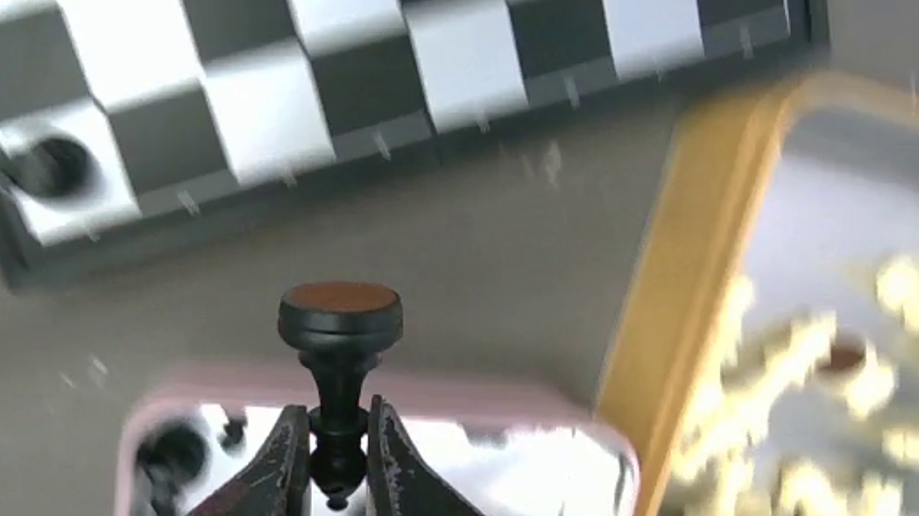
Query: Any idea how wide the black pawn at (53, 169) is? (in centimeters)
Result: 2.5
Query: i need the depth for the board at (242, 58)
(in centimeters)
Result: 22.9
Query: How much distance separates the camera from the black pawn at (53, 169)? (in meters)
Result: 0.228
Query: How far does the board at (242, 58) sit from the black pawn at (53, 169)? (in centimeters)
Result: 7.3
